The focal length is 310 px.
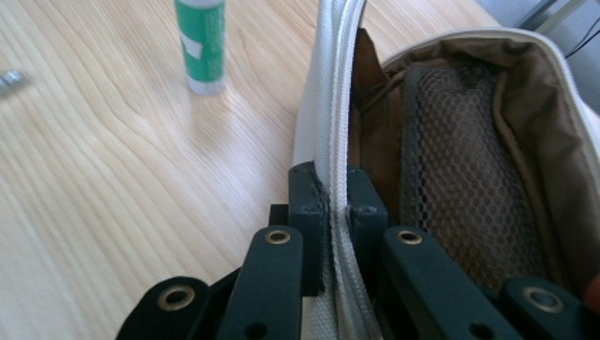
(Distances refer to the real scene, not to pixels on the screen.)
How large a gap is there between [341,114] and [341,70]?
1.5 centimetres

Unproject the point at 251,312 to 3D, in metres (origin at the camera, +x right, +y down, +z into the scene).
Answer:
(-0.008, 0.023, 0.050)

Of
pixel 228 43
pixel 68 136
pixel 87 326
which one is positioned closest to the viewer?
pixel 87 326

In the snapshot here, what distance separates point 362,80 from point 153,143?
13.2 centimetres

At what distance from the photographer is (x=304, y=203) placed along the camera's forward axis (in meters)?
0.080

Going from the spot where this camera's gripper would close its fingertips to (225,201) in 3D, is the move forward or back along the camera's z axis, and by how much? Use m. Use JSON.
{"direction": "forward", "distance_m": 0.071}

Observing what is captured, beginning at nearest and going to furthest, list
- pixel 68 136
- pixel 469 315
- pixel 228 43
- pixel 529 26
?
pixel 469 315
pixel 68 136
pixel 228 43
pixel 529 26

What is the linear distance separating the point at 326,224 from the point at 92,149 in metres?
0.161

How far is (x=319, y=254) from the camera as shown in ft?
0.261

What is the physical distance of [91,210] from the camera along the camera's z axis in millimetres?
166

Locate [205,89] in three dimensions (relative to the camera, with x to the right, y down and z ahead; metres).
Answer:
(-0.061, -0.053, 0.202)

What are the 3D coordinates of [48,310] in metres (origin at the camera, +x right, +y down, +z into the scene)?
(-0.119, 0.067, 0.145)

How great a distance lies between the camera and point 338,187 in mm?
88

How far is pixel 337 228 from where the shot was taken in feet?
0.271

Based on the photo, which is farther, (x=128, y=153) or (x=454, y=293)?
(x=128, y=153)

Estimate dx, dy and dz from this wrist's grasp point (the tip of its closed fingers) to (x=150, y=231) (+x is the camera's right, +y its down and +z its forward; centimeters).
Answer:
(-9.0, 2.7, 5.6)

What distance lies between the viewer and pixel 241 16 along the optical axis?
0.796ft

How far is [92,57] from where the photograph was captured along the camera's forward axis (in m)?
0.201

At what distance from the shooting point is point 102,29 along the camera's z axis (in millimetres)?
211

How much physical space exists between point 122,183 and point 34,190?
4.3cm

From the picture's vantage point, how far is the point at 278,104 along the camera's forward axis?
8.57 inches

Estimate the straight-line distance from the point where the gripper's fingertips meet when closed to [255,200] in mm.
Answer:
84

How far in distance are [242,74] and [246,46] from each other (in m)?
0.027

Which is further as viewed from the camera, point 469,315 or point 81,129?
point 81,129

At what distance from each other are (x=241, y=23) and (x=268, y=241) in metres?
0.218

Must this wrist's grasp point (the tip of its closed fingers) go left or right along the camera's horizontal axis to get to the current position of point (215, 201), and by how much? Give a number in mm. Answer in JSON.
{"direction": "left", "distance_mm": 58}

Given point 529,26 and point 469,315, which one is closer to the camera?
point 469,315
